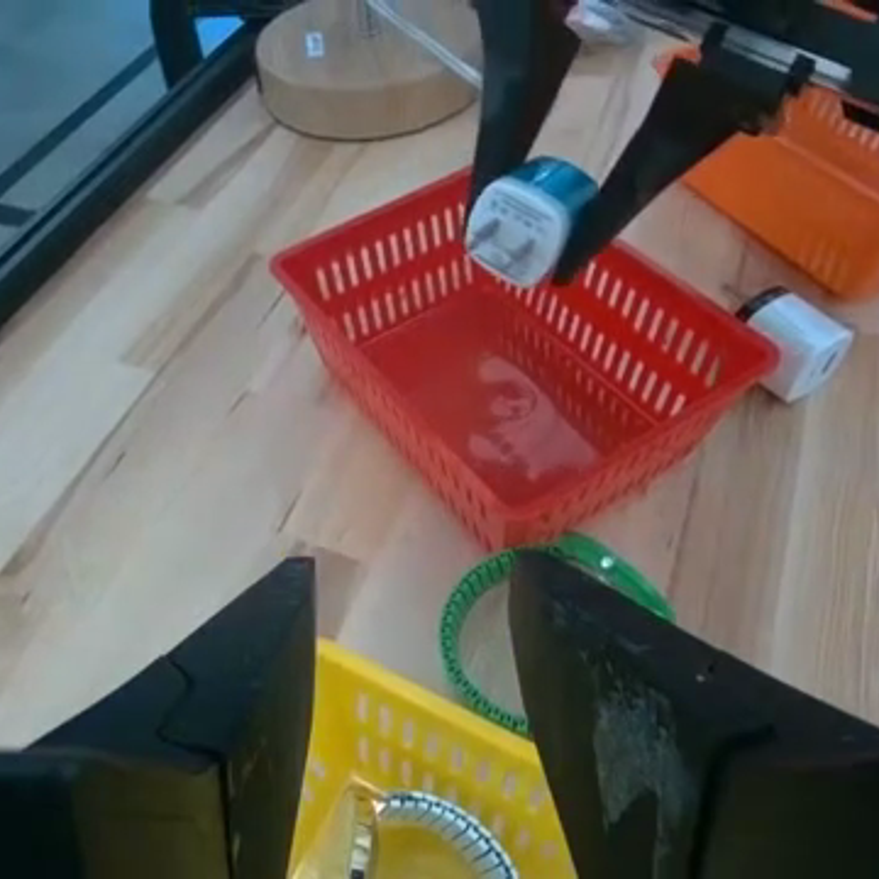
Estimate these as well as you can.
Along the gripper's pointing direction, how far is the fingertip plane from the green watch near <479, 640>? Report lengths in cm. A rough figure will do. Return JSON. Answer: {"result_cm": 13}
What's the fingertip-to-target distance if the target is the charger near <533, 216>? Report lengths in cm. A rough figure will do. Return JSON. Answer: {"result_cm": 16}
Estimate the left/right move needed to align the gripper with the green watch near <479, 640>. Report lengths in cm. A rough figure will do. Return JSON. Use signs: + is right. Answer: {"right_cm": 3}
